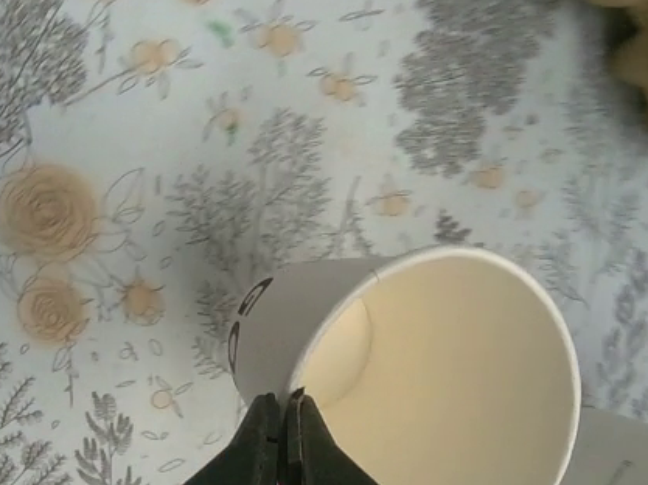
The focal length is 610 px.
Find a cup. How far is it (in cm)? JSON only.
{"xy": [434, 355], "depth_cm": 20.9}
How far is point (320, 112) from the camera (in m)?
0.285
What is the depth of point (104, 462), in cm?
28.9
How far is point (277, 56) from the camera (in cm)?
27.3
